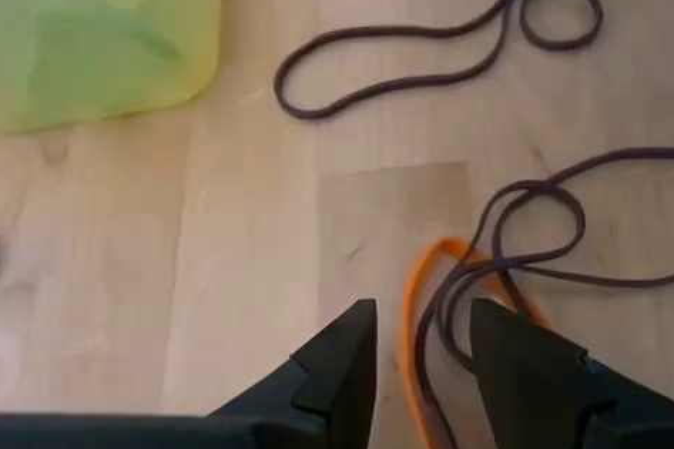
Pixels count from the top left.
In this camera frame, is the shallow yellow plastic basket located at (49, 54) above or below where the gripper is pointing, i.e. should it move up or down? Answer: up
To get my fingers lined up with the shallow yellow plastic basket located at (49, 54), which way and how far do I move sideways? I need it in centimetres. Answer: left by 11.0 cm
Given the gripper's current pointing direction, how far ahead of the fingertips is the shallow yellow plastic basket located at (49, 54)? I need it in centimetres. Answer: 5.1 cm
